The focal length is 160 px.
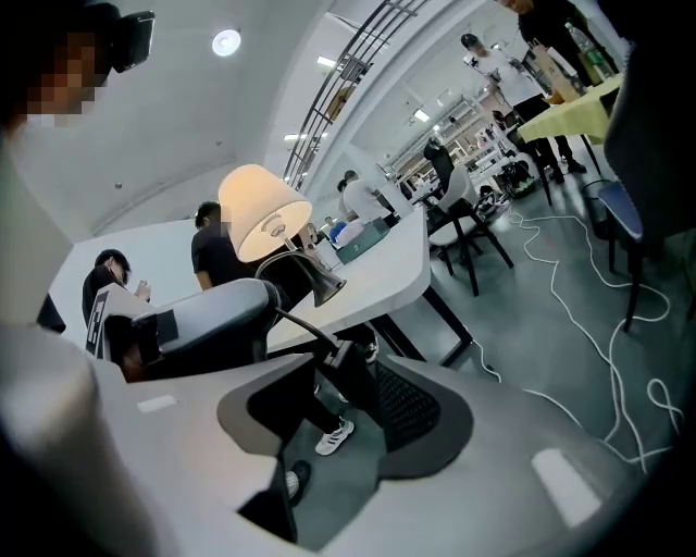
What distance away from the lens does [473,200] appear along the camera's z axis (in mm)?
809

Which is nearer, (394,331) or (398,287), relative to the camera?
(398,287)

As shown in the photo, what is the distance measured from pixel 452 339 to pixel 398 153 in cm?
319.1

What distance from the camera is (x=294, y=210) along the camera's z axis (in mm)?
381

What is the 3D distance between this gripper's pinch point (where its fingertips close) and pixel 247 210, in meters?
0.303

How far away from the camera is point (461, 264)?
53.88 inches

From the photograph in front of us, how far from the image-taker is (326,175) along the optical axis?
3.399 metres

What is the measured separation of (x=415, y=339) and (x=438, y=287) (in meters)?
0.583

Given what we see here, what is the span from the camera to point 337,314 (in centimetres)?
21.3

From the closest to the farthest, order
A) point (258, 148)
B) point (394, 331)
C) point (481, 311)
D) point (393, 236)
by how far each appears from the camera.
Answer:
point (394, 331)
point (393, 236)
point (481, 311)
point (258, 148)

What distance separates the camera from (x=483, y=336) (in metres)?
0.697

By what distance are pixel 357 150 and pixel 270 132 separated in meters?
3.605

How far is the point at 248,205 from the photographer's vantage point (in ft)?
0.911

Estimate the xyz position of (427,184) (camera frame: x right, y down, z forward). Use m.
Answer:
(1.405, -1.529, 2.406)

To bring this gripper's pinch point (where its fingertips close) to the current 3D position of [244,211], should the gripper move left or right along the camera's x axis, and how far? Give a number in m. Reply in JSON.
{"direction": "left", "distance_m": 0.187}

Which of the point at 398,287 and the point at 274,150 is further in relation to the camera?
the point at 274,150

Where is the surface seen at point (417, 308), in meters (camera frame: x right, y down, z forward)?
(0.630, 0.293, 1.352)

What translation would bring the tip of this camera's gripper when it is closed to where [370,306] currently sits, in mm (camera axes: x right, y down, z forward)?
(33, -21, 56)

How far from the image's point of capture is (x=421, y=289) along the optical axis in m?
0.139

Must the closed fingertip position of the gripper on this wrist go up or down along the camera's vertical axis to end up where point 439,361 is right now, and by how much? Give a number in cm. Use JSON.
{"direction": "down", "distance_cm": 40.5}

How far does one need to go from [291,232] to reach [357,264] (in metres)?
0.225

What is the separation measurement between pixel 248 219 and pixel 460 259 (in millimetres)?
1695

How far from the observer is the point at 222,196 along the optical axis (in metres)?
0.297

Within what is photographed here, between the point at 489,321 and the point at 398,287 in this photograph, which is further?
the point at 489,321

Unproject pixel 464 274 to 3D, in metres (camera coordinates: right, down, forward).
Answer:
(1.031, -0.001, 1.231)

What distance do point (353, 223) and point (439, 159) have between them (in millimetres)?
1355

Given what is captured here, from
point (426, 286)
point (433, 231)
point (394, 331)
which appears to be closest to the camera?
point (426, 286)
